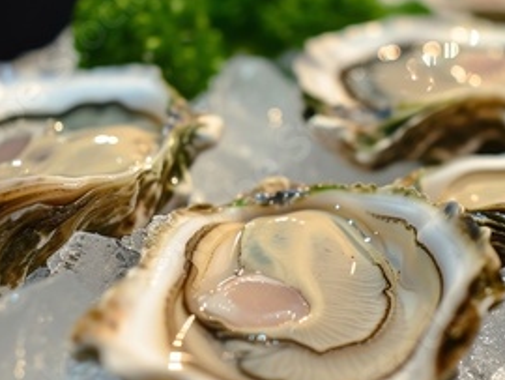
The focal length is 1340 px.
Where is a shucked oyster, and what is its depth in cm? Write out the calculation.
Pixel: (296, 311)
Opposite edges: (79, 345), (498, 281)
Size in pixels = sqrt((498 - 79)^2 + (345 - 281)^2) = 424 px
Real size: about 8.5 cm
Depth = focal length * real size / size in pixels = 1340 * 8.5 / 424 = 26.9 cm
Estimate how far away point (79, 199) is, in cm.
29.2
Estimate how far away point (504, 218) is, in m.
0.30
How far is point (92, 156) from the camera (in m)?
0.32
